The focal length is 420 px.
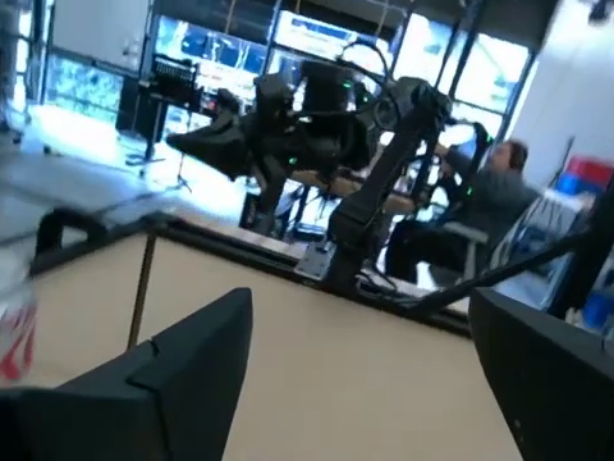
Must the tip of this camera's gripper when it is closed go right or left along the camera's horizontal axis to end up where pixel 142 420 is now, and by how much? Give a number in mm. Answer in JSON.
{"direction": "left", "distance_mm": 36}

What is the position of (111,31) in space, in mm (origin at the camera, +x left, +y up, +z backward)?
(1769, 1805, -3825)

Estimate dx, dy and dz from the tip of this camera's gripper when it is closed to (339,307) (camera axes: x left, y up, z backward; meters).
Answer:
(-0.044, -0.118, -0.626)

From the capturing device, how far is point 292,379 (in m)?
0.501

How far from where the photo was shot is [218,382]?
8.1 centimetres

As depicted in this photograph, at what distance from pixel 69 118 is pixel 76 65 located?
0.481m

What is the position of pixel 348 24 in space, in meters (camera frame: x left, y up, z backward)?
(-0.377, 1.845, -3.720)

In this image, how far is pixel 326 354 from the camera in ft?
1.892

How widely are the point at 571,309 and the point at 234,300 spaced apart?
783 millimetres

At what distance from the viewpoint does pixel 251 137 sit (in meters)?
0.453

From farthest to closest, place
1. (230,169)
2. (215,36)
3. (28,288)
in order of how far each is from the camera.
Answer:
(215,36) > (230,169) > (28,288)

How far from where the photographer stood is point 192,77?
3.822 meters

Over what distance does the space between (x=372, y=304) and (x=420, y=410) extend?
27.7 centimetres

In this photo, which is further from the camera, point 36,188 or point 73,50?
point 73,50

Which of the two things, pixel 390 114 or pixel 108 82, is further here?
pixel 108 82

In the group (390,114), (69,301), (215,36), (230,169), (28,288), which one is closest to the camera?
(28,288)

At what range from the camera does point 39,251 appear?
0.617 metres

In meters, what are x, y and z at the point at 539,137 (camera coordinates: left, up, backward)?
(-1.912, 0.762, -3.324)

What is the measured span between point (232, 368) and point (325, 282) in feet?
2.242

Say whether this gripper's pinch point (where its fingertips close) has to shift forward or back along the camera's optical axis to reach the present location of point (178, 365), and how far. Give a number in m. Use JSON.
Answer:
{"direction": "back", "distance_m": 0.043}

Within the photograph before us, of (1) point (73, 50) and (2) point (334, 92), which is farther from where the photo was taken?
(1) point (73, 50)

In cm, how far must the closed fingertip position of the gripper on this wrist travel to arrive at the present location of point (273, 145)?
36.8

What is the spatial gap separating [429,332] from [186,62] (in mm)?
3767

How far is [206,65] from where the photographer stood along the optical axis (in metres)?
3.847

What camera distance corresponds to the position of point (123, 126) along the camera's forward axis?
3.980 meters

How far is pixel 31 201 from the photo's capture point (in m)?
2.847

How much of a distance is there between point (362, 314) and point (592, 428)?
68.8 cm
